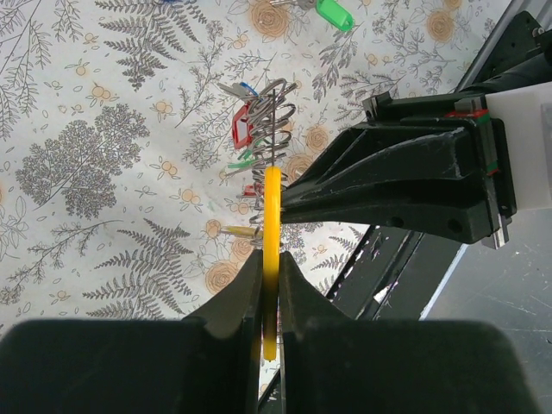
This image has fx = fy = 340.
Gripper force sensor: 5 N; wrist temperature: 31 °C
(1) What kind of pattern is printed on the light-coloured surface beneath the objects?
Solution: Botanical pattern of leaves and flowers
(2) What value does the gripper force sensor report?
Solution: 5 N
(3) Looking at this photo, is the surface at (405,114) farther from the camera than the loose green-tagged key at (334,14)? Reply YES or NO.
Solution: NO.
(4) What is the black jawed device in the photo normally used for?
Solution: It is normally used for grasping and holding objects.
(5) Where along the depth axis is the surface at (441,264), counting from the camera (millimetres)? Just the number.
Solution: 432
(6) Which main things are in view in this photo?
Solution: Black gripper, yellow item, metal coil, coloured tags, patterned surface
